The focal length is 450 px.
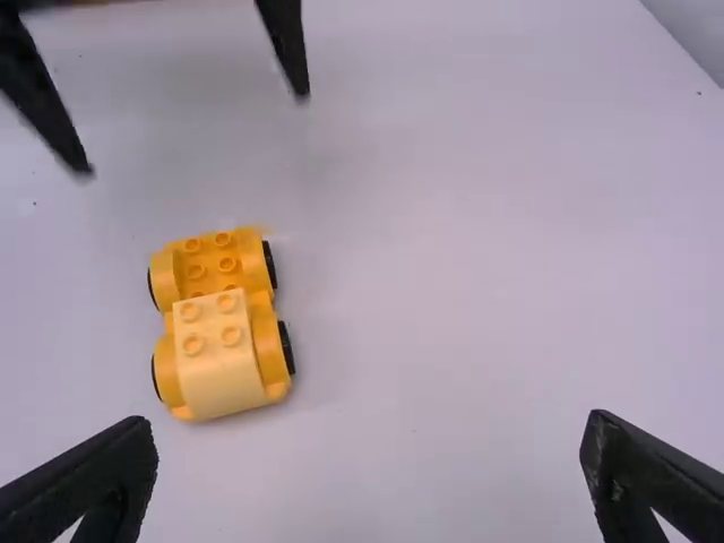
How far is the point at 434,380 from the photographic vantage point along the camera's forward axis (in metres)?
0.22

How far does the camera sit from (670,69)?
1.171 ft

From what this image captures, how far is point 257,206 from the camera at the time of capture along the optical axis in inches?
10.75

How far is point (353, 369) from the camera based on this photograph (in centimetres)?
22.5

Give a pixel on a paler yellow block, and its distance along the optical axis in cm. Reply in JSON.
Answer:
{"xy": [215, 352], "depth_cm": 18.9}

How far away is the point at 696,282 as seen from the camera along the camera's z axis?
25.8 cm

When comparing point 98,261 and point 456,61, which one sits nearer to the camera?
point 98,261

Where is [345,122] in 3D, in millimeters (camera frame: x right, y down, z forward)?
(-13, -108, 312)

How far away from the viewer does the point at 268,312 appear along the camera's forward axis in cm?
21.2

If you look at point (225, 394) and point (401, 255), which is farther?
point (401, 255)

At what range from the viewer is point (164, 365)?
0.19 metres

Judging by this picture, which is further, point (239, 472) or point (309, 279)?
point (309, 279)

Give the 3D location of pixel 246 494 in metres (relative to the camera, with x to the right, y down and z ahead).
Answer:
(-0.052, 0.097, 0.195)

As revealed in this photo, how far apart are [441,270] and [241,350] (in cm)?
12.2

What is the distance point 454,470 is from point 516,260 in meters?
0.12

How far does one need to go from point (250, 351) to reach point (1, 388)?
5.20 inches

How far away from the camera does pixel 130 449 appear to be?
8.6 cm

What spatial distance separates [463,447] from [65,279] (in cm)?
22.9
